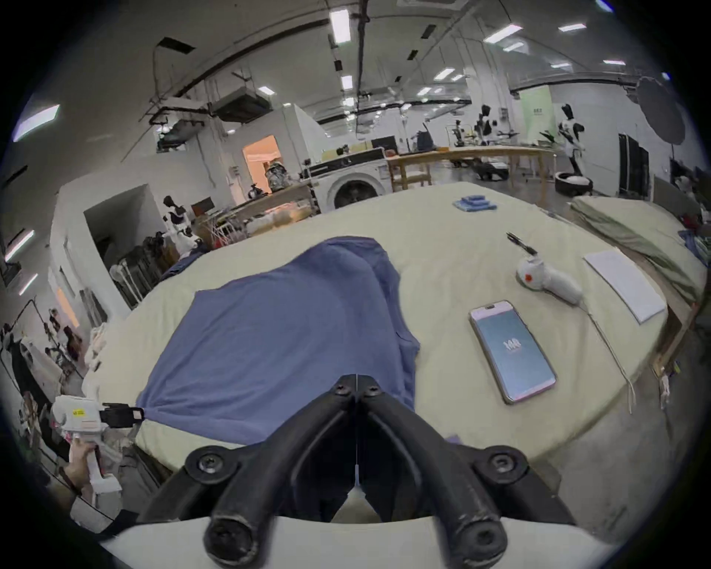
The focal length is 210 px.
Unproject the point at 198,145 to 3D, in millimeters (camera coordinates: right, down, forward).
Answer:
(-4738, -4200, 4237)

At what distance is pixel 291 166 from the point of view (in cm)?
562.2

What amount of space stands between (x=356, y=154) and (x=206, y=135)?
20.512 feet

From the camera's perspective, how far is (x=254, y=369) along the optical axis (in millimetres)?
314

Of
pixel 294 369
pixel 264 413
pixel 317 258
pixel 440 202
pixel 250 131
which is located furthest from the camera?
pixel 250 131

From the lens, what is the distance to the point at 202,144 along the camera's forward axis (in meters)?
4.252

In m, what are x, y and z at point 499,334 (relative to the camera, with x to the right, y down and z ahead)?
(0.197, 0.068, 0.239)

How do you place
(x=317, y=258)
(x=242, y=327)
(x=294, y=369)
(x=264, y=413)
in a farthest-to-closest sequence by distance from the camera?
(x=317, y=258) > (x=242, y=327) > (x=294, y=369) > (x=264, y=413)

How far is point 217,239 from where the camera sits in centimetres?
412.8

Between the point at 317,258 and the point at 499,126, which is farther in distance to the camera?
the point at 499,126

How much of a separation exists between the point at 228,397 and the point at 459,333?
37.4 cm

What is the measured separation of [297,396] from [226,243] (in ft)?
16.053

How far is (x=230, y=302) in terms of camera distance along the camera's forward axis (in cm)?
51.7

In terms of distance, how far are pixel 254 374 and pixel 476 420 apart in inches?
12.89

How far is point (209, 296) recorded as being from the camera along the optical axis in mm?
575

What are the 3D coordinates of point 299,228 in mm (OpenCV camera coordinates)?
(-268, -271, 968)

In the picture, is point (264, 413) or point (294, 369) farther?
point (294, 369)

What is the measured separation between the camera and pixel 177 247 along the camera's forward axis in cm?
383.0

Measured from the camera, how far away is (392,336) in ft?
0.906

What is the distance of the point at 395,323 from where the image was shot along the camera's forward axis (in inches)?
12.71

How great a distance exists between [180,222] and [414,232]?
172.42 inches

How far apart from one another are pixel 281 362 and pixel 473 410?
0.285 metres

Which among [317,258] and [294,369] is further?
[317,258]
